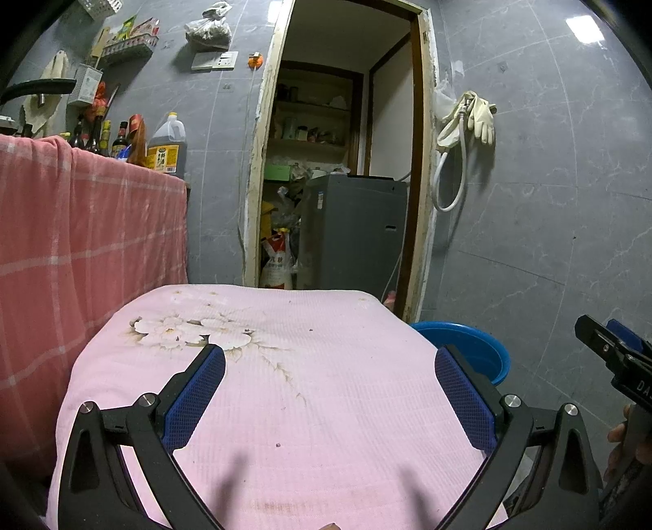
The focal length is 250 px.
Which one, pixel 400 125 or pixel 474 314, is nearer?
pixel 474 314

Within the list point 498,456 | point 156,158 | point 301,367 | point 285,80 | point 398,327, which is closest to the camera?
point 498,456

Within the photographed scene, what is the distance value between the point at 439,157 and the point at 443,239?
0.365 metres

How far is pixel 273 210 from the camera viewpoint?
1.794 metres

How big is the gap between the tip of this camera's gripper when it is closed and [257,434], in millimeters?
99

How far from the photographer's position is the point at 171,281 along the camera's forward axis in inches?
23.36

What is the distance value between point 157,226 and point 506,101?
122.0cm

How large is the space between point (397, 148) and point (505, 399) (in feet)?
5.692

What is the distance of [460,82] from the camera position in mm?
795

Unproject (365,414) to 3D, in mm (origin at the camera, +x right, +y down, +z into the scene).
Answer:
(32, 116, 184)

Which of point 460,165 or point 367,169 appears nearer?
point 460,165

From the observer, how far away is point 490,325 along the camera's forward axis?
78.9 cm

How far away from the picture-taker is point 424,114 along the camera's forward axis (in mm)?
918

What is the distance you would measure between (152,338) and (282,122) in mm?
2158

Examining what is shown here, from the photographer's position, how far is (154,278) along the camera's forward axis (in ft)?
1.587

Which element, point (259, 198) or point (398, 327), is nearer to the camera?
point (398, 327)

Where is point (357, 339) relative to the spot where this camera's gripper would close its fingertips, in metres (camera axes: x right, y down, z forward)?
(0.039, 0.048, 0.180)

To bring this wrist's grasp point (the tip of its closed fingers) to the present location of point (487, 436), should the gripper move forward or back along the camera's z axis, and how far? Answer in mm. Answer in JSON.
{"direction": "back", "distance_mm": 75}

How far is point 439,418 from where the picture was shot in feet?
0.588

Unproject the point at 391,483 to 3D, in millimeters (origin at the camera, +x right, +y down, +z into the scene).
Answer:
(42, 137, 117)

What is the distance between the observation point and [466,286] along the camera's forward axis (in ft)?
3.037

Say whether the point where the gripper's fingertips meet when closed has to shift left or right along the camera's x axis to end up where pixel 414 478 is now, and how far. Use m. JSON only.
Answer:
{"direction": "right", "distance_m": 0.059}

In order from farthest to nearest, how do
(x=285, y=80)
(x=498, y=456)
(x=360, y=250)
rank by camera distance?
1. (x=285, y=80)
2. (x=360, y=250)
3. (x=498, y=456)

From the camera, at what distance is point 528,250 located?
2.059ft

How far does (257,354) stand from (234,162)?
73.3 centimetres

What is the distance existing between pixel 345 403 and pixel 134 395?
0.633ft

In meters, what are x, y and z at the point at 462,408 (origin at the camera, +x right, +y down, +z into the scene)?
(0.052, 0.052, 0.077)
